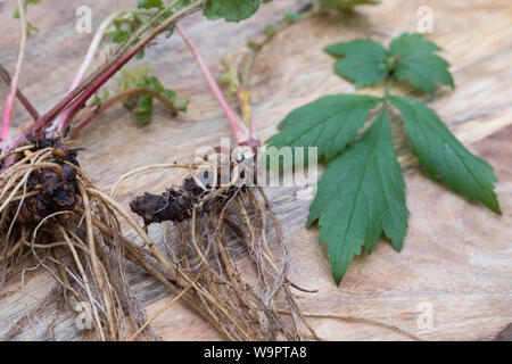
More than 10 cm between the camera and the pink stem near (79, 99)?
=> Yes.
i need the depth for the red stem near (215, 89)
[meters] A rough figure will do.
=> The depth is 0.31 m.
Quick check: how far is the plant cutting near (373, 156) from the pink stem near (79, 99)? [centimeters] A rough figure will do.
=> 11 cm
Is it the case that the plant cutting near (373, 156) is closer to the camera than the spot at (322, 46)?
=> Yes.
